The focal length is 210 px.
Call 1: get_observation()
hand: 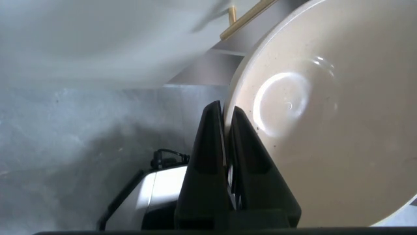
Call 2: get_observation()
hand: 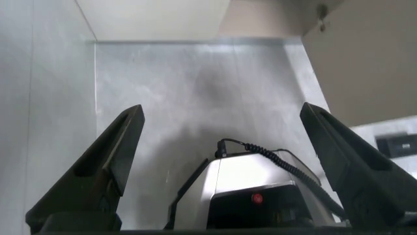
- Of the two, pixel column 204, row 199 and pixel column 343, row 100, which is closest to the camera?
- It's pixel column 204, row 199.
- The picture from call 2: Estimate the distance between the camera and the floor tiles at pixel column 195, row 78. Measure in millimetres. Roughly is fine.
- It's roughly 872 millimeters from the lens.
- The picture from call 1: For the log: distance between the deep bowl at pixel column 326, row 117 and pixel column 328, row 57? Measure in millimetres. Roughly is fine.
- approx 47 millimeters
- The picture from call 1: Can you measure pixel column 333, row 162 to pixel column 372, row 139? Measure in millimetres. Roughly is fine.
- Straight line: 32 millimeters.
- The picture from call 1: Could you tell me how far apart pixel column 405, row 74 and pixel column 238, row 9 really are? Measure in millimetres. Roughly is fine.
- approx 201 millimeters
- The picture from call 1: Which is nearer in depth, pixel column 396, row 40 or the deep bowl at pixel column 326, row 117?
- It's pixel column 396, row 40.
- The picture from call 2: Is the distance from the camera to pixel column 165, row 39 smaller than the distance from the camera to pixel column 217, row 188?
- nope
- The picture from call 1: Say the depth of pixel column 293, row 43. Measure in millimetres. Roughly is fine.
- I'd estimate 137 millimeters.
